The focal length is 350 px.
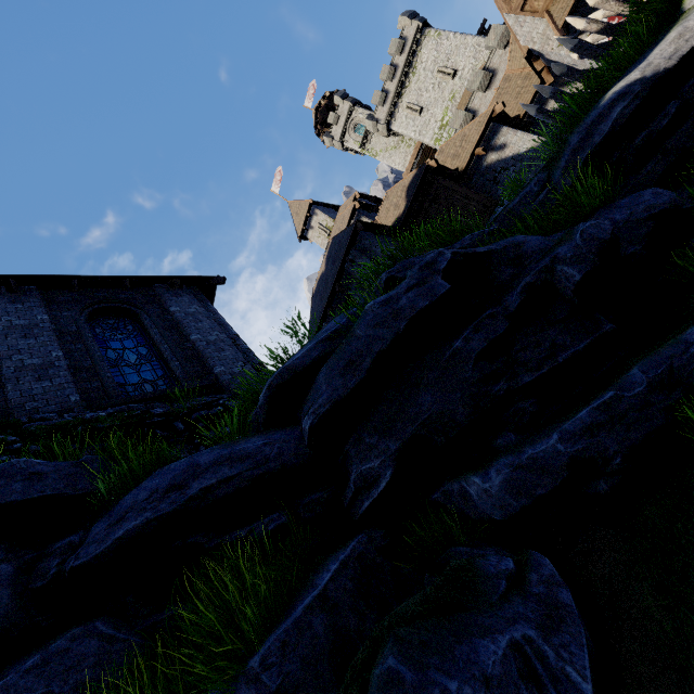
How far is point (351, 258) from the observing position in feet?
49.1

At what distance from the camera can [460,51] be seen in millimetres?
35500

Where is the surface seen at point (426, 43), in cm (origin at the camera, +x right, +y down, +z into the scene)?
(867, -3297, 3775)

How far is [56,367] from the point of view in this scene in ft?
24.1

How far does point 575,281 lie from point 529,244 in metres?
0.91

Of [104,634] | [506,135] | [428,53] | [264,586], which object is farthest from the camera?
[428,53]

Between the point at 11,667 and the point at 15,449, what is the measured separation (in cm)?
291

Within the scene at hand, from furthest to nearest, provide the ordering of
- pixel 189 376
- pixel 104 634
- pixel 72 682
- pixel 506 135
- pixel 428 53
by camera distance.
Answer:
1. pixel 428 53
2. pixel 506 135
3. pixel 189 376
4. pixel 104 634
5. pixel 72 682

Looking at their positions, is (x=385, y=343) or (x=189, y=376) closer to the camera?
(x=385, y=343)

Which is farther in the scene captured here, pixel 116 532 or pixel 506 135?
pixel 506 135

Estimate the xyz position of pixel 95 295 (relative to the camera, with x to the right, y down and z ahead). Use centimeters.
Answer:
(-729, -150, 1008)

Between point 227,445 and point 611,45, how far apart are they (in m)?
12.9

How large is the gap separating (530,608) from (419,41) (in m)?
50.9

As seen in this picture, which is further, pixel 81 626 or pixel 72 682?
pixel 81 626

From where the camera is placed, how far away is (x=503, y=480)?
3.45 meters

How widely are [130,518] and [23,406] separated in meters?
4.34

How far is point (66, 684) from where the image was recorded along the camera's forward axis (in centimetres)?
330

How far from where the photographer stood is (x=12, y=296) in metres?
8.57

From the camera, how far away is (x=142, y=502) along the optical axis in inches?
160

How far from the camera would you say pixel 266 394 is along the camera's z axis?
508cm

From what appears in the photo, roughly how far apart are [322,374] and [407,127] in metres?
45.3

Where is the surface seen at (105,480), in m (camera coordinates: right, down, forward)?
(-3.20, 1.78, 4.61)

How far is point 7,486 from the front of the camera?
4.02 metres
